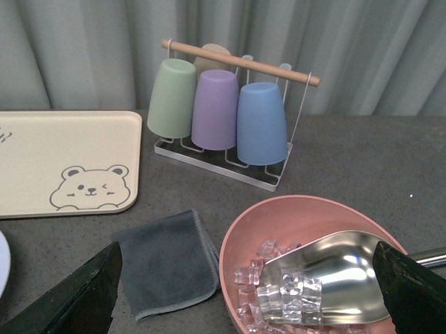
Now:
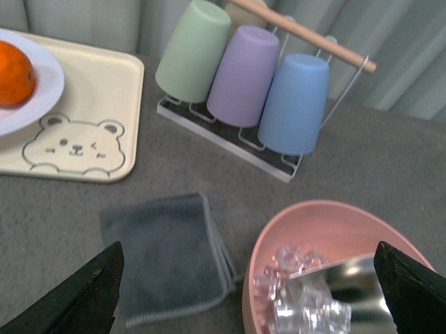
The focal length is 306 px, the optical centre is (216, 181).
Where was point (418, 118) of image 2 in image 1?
[403, 116]
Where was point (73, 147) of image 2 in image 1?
[88, 189]
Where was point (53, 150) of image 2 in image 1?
[73, 194]
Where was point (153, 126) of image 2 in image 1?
[152, 164]
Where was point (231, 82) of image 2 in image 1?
[204, 116]
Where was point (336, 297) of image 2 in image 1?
[311, 273]
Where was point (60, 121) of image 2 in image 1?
[77, 171]
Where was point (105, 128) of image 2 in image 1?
[113, 171]
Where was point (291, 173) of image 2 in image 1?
[275, 183]
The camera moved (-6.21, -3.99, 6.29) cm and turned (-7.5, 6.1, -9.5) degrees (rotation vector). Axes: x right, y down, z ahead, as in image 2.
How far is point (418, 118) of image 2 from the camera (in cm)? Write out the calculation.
Match in image 1: (403, 116)
Lens distortion: small
With the camera's turn undone = (403, 116) rotated by (7.5, -6.1, 9.5) degrees = (377, 107)
Shift in x = 377 - 418 = -41 px
Pixels from centre = 377 - 216 = 161 px
Depth = (focal length × move right - pixels from centre × move ahead) / shift = (306 × (-6.21) - 161 × 6.29) / (-41) = (-1900.26 - 1012.69) / (-41) = -2912.95 / (-41) = 71.0 cm
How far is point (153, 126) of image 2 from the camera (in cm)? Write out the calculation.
Match in image 1: (152, 164)
Lens distortion: small
With the camera's turn undone = (152, 164) rotated by (7.5, -6.1, 9.5) degrees = (123, 109)
Shift in x = 123 - 153 = -30 px
Pixels from centre = 123 - 216 = -93 px
Depth = (focal length × move right - pixels from centre × move ahead) / shift = (306 × (-6.21) - (-93) × 6.29) / (-30) = (-1900.26 - (-584.97)) / (-30) = -1315.29 / (-30) = 43.8 cm
